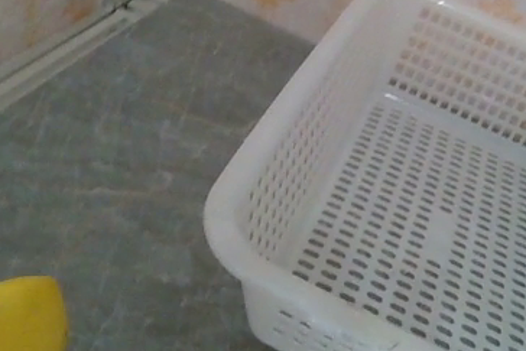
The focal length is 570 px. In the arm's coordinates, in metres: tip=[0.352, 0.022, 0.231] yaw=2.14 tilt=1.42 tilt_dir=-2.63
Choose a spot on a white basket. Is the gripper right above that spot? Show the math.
White basket: pixel (435, 214)
Where the gripper would land: below the image
Gap right in the image ~ 0.147 m
Gap up in the image ~ 0.243 m
Image right, in the arm's axes = (cos(yaw), sin(yaw)) = (cos(2.14), sin(2.14)) = (-0.539, 0.842)
Image up, in the arm's axes = (-sin(yaw), cos(yaw)) = (-0.842, -0.539)
Move = gap right * image right + gap up * image up = 0.147 * (-0.539, 0.842) + 0.243 * (-0.842, -0.539) = (-0.284, -0.007) m
Goal = tip + move = (0.352, 0.022) + (-0.284, -0.007) = (0.068, 0.015) m
Distance to move = sqrt((-0.284)**2 + (-0.007)**2) = 0.284 m
Lined up (within 0.02 m)? 0.284 >= 0.02, so no
